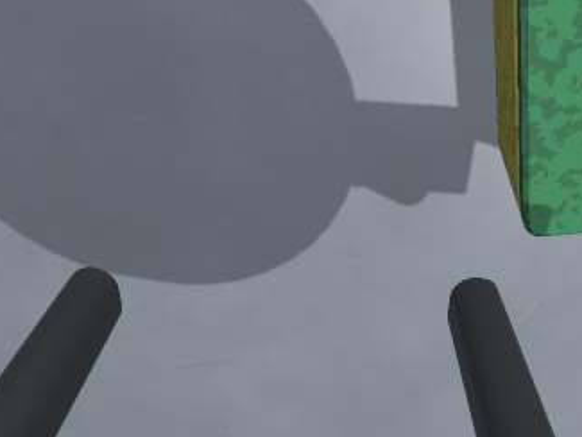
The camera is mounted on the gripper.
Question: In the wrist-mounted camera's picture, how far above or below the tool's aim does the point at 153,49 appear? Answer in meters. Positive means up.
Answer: 0.038

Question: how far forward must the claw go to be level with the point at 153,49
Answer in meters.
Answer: 0.051

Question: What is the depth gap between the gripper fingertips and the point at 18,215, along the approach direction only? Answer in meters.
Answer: 0.059

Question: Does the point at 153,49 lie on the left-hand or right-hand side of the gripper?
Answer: left

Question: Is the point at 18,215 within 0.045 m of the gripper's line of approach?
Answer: no

